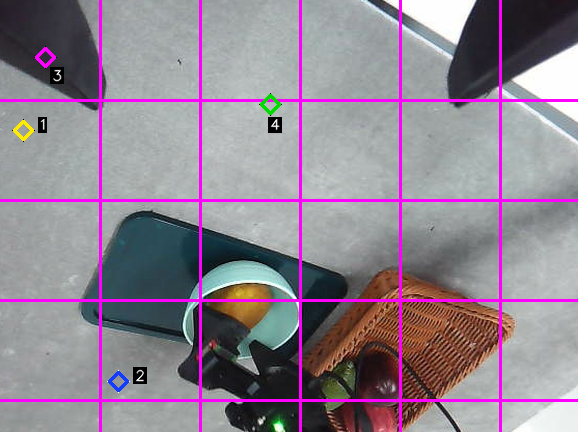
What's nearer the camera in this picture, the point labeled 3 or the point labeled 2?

The point labeled 3.

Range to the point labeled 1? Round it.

15 inches.

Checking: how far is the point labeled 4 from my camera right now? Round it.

16 inches.

